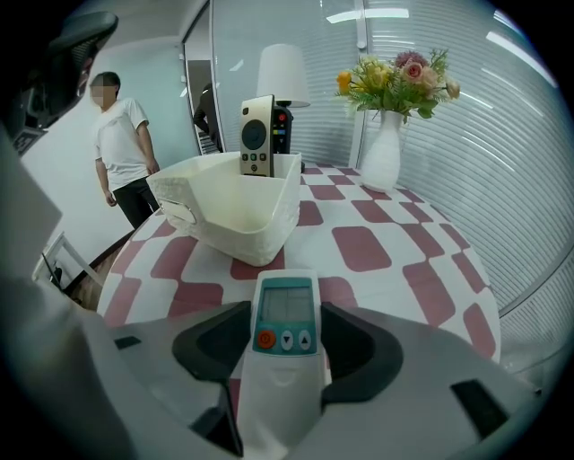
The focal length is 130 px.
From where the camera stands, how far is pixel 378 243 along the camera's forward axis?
0.178m

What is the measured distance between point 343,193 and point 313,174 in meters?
0.155

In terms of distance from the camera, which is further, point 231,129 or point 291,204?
point 231,129

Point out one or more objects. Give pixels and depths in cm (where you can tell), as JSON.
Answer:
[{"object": "gold-faced remote", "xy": [256, 137], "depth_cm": 12.9}, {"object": "person", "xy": [121, 148]}, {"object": "white remote control", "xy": [283, 334], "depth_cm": 8.5}, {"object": "white basket", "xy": [224, 207], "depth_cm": 15.4}, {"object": "black remote", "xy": [282, 129], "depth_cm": 13.8}, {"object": "lamp", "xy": [282, 75]}]

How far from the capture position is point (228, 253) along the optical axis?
163 mm

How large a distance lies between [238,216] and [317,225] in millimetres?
121

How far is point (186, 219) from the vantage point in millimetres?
161

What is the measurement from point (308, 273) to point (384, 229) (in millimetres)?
173

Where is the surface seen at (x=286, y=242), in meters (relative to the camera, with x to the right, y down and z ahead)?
(0.000, 0.011, 0.186)

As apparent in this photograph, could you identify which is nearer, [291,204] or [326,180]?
[291,204]

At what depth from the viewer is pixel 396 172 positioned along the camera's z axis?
0.268 metres

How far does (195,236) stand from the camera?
18.5 cm

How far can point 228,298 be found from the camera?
126mm

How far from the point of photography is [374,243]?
0.584 feet

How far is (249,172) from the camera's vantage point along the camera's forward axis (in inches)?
6.00

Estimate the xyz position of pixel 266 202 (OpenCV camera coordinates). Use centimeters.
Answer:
(-2.4, -3.8, 16.2)

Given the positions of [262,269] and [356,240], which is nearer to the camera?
[262,269]

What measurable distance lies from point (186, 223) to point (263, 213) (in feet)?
0.382
